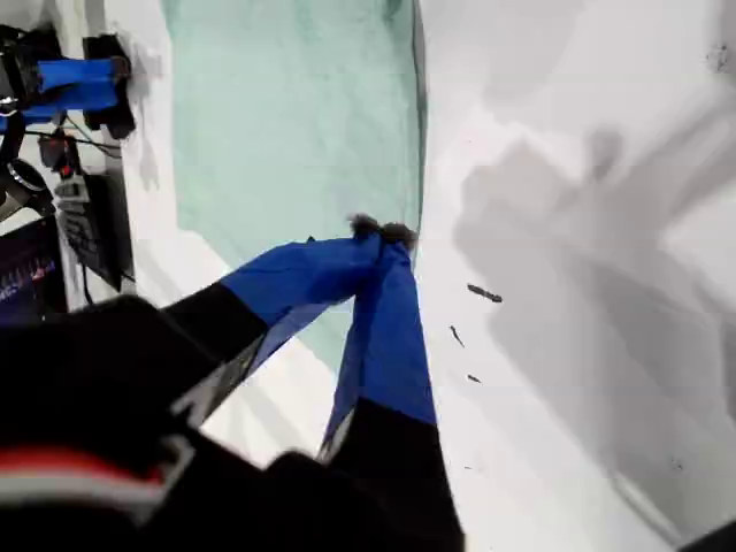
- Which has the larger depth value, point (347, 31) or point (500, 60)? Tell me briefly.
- Of point (347, 31) and point (500, 60), the one farther from the camera is point (347, 31).
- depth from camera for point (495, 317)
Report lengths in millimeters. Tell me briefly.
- The estimated depth of point (495, 317) from the camera is 208 mm.
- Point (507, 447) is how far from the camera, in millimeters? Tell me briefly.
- Point (507, 447) appears at a camera distance of 212 mm.
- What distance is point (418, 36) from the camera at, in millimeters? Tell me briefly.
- From the viewpoint of this photo, point (418, 36) is 218 mm away.
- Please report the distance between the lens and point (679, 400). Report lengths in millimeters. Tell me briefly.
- Point (679, 400) lies at roughly 158 mm from the camera.
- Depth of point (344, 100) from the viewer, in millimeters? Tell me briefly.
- The distance from the camera to point (344, 100) is 263 mm.
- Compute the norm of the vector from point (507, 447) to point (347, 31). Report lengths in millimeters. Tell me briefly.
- The distance of point (507, 447) from point (347, 31) is about 186 mm.
